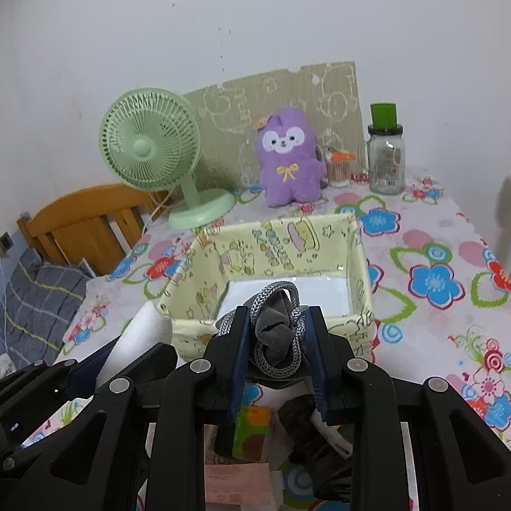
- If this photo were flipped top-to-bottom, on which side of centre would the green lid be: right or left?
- right
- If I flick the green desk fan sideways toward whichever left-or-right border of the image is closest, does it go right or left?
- left
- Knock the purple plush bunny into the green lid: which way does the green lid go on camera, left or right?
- right
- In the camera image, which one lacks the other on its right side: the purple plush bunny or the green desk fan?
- the purple plush bunny
